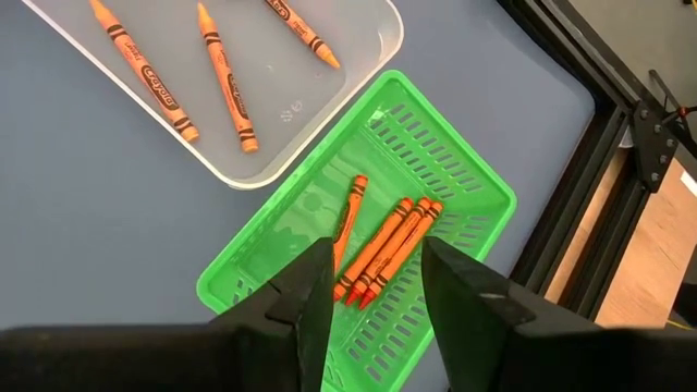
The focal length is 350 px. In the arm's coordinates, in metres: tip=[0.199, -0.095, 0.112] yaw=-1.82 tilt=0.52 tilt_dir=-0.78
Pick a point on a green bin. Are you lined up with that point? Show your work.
Green bin: pixel (457, 185)
Where the gripper would land: (311, 240)
Error right in the picture ≈ 0.093 m
Error up in the picture ≈ 0.036 m
Picture right, in the arm's axes = (cos(yaw), sin(yaw)) = (cos(-1.82), sin(-1.82)) = (-0.247, -0.969)
Picture up, in the arm's axes = (-sin(yaw), cos(yaw)) = (0.969, -0.247)
Move = error right × picture right + error up × picture up = 0.093 × (-0.247, -0.969) + 0.036 × (0.969, -0.247) = (0.012, -0.099) m
Goal = tip + move = (0.199, -0.095) + (0.012, -0.099) = (0.211, -0.194) m
Distance to move = √(0.012² + (-0.099)²) = 0.100 m
Lined up (within 0.02 m)? 0.100 ≥ 0.02, so no
